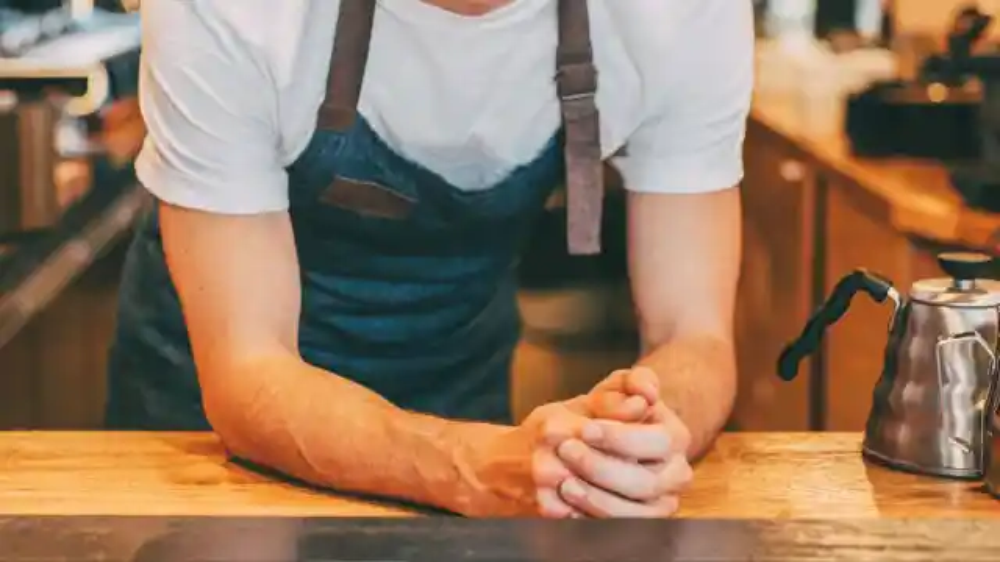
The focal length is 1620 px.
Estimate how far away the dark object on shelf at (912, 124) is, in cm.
256.2
